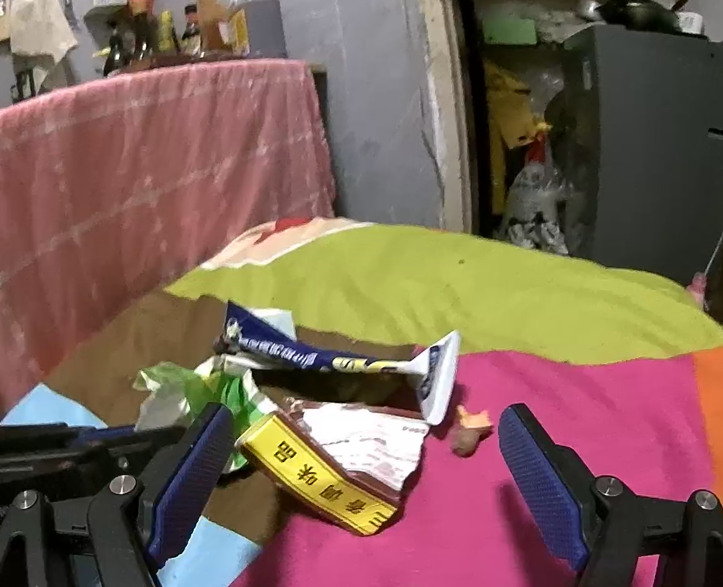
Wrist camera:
Guess how far the spot at [203, 245] is from the lens. (in centimeters)

Estimated at 44.5 centimeters.

Please tell me whether the spot at [345, 15] or the torn yellow-labelled carton near [335, 466] is farther from the camera.

I think the spot at [345, 15].

What's the depth of the spot at [453, 180] in this frame in centimeters?

69.7 centimeters, roughly.

What is the direct line distance between the spot at [384, 528] and the torn yellow-labelled carton near [335, 466] in centimeters?

Estimated: 3.5 centimeters.

